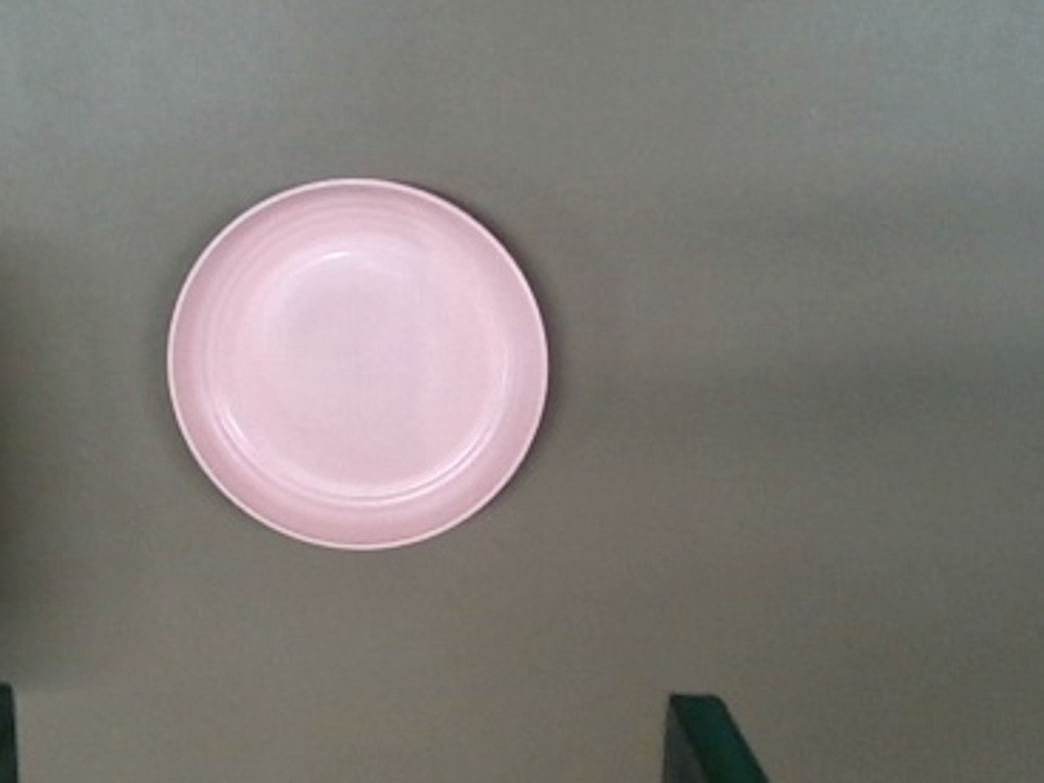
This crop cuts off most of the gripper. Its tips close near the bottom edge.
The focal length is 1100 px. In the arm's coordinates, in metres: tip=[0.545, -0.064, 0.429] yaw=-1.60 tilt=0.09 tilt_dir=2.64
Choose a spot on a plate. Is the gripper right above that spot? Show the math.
Plate: pixel (356, 333)
Where the gripper would land: (425, 319)
Offset right in the picture ≈ -0.037 m
Offset up in the picture ≈ -0.007 m
Picture right, in the arm's axes = (cos(yaw), sin(yaw)) = (cos(-1.60), sin(-1.60)) = (-0.029, -1.000)
Picture up, in the arm's axes = (-sin(yaw), cos(yaw)) = (1.000, -0.029)
Move = offset right × picture right + offset up × picture up = -0.037 × (-0.029, -1.000) + (-0.007) × (1.000, -0.029) = (-0.006, 0.037) m
Goal = tip + move = (0.545, -0.064) + (-0.006, 0.037) = (0.539, -0.027) m
Length of the move = √((-0.006)² + 0.037²) = 0.037 m
Lined up (within 0.02 m)? 0.037 ≥ 0.02, so no
